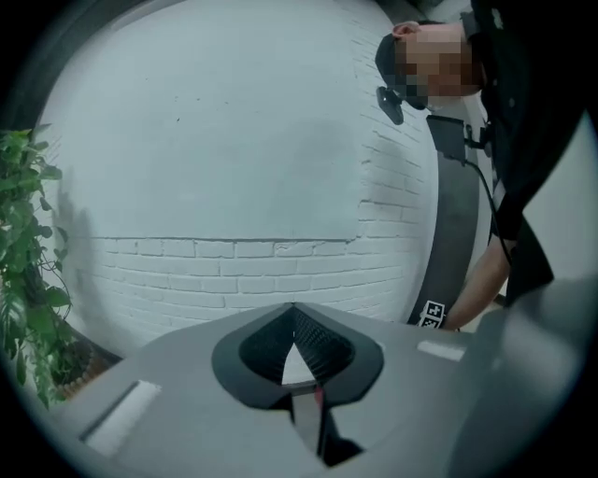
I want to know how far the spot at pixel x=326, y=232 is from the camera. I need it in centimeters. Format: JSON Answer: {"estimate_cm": 44.2}
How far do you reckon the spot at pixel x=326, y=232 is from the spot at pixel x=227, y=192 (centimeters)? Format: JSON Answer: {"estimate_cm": 31.5}
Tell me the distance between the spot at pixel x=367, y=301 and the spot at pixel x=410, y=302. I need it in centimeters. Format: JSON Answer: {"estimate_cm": 37.0}
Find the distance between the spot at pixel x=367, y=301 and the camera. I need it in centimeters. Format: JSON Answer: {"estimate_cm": 55.4}
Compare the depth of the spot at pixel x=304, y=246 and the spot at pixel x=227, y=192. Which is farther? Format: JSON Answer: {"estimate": "spot at pixel x=304, y=246"}
